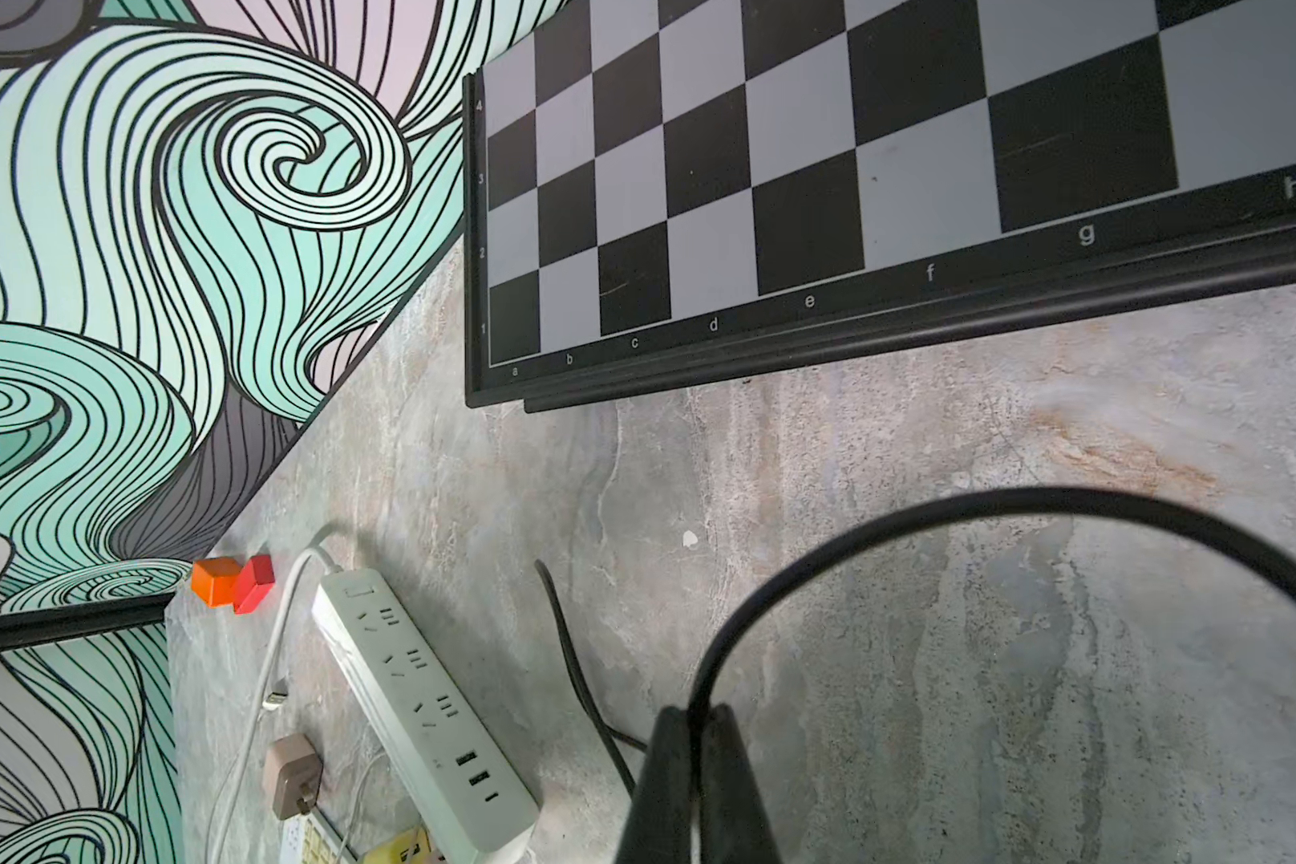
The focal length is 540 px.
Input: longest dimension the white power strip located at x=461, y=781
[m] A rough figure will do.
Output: I'd put the white power strip located at x=461, y=781 at 0.22 meters.
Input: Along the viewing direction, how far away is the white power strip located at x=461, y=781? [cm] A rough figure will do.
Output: Somewhere near 30 centimeters.
